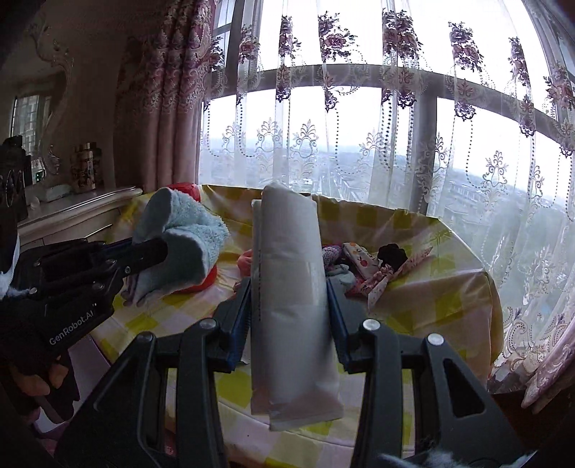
The distance separating the white soft pack seen at (288, 288) and the black scrunchie seen at (392, 254) is roughly 17.2 in.
The black scrunchie seen at (392, 254) is at a depth of 18.2 in.
Seen from the camera, the white soft pack seen at (288, 288) lies at a depth of 3.7 in.
Measured from the camera, pixel (270, 207) is 4.7 in away.
The estimated depth of pixel (294, 260) from the camera is 4.0 in.
From where the picture was taken, pixel (300, 324) is about 3.3 in away.
From the lens, pixel (182, 64) is about 19.6 in away.
